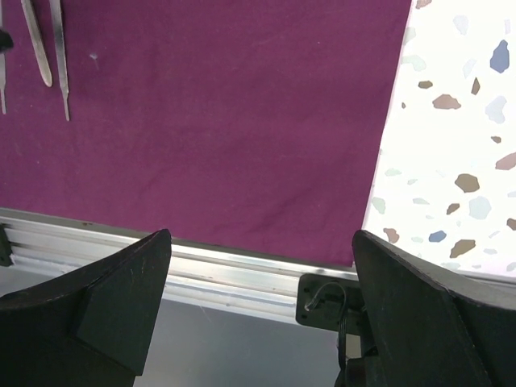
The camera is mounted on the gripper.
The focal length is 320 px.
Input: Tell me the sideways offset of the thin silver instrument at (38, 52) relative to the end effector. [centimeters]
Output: Best guess: 21.9 centimeters left.
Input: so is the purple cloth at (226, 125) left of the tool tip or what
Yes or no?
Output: Yes.
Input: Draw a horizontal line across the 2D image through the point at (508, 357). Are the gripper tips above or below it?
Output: The gripper tips appear above the point at (508, 357) in the 2D image.
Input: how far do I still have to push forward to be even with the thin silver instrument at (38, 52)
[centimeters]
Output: About 22.2 centimeters, forward only.
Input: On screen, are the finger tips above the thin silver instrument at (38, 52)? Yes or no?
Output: No.
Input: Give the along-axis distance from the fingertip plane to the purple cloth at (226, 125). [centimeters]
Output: 16.0 centimeters or so.
